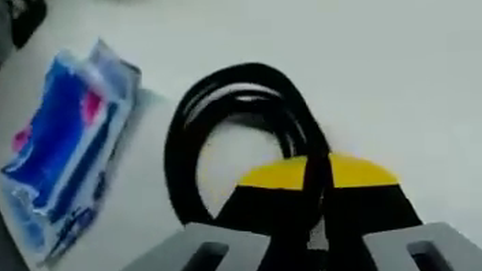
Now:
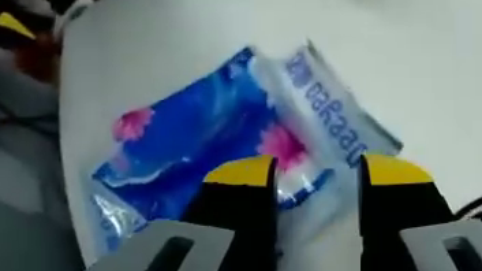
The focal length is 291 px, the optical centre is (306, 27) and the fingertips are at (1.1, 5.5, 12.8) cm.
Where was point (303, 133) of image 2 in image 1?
[97, 89]
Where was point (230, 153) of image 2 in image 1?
[64, 119]
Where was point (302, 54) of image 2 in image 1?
[96, 47]
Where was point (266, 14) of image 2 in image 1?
[84, 39]
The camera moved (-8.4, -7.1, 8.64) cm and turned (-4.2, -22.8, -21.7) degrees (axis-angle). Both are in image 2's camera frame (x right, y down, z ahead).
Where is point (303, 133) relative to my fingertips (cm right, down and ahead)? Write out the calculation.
In image 1: (97, 89)
Lens distortion: noticeable, but triangulation still works here
Without the rotation = (97, 89) rotated by (4.2, 22.8, 21.7) degrees = (235, 11)
Parallax in y = 11 - 133 = -122 px
Pixels from centre = 11 - 27 = -16 px
Depth = (focal length * move down - pixels from centre * move ahead) / parallax = (291 * (-7.1) - (-16) * 8.64) / (-122) = (-2066.1 - (-138.24)) / (-122) = -1927.86 / (-122) = 15.8 cm
Right of the camera ≈ -0.2 cm
Down from the camera ≈ 6.0 cm
Offset = (right, down, depth) - fingertips = (-0.2, 6.0, 15.8) - (1.1, 5.5, 12.8) = (-1.3, 0.5, 3.0) cm
Between the fingers? no
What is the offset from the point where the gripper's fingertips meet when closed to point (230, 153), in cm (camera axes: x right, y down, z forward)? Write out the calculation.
In image 1: (64, 119)
Lens distortion: too large to triangulate
Depth ≈ 14.1 cm
Right of the camera ≈ -4.1 cm
Down from the camera ≈ 6.7 cm
Offset = (right, down, depth) - fingertips = (-4.1, 6.7, 14.1) - (1.1, 5.5, 12.8) = (-5.2, 1.2, 1.3) cm
Between the fingers? no
